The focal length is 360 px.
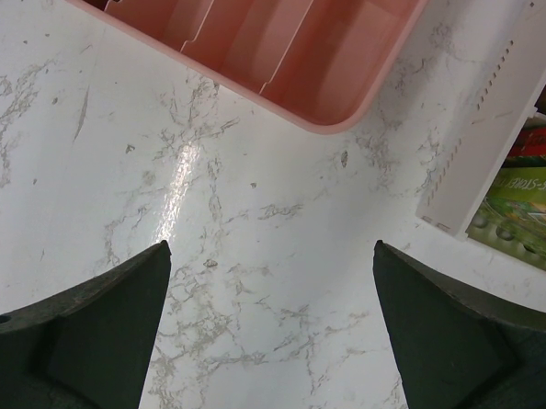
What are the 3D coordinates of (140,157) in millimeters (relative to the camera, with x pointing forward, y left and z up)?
(326, 121, 43)

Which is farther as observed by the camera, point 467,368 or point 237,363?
point 237,363

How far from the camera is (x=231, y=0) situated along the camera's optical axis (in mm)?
256

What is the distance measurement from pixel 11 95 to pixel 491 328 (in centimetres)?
41.3

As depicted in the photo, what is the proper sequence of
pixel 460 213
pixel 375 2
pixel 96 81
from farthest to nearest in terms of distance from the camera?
1. pixel 96 81
2. pixel 375 2
3. pixel 460 213

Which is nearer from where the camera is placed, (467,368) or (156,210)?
(467,368)

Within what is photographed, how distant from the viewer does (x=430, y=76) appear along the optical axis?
11.36 inches

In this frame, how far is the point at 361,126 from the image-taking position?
299 millimetres

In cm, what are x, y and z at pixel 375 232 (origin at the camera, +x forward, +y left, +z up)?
(30.7, -8.8, -2.4)

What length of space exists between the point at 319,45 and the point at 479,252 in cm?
21.8

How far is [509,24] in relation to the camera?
0.910ft

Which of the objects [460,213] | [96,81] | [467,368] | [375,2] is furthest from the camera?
[96,81]

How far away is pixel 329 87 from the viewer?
0.296 meters

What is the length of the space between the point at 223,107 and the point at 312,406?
0.283 metres

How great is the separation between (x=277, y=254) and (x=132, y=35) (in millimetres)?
201

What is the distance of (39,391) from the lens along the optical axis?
6.9cm

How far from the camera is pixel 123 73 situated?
32.0 centimetres

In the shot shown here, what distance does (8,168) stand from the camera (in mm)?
344

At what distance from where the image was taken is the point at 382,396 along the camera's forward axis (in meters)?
0.321

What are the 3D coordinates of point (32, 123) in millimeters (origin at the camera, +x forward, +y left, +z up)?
(336, 227, 76)

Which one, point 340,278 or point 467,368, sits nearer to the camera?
point 467,368

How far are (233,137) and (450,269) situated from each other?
0.715 ft

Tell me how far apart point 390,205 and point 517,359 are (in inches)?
9.80
